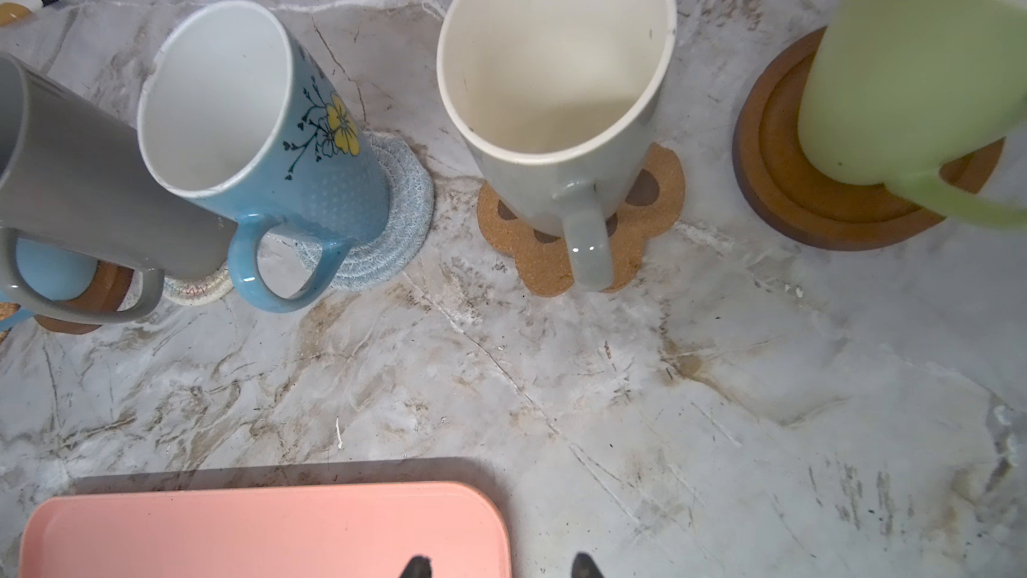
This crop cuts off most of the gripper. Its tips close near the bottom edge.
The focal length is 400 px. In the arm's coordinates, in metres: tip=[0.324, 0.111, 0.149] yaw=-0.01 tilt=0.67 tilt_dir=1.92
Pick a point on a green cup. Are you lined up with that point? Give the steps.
Green cup: pixel (925, 89)
Where the gripper would land, going straight down: (563, 482)
Gap right in the image ≈ 0.132 m
Gap up in the image ≈ 0.132 m
Image right, in the arm's axes = (cos(yaw), sin(yaw)) = (cos(-0.01), sin(-0.01)) = (1.000, -0.010)
Image up, in the arm's axes = (-sin(yaw), cos(yaw)) = (0.010, 1.000)
Move = gap right · image right + gap up · image up = 0.132 · (1.000, -0.010) + 0.132 · (0.010, 1.000) = (0.133, 0.131) m
New position = tip + move = (0.324, 0.111) + (0.133, 0.131) = (0.457, 0.242) m
Distance to move = √(0.133² + 0.131²) = 0.187 m
Lined up (within 0.02 m)? 0.187 ≥ 0.02, so no
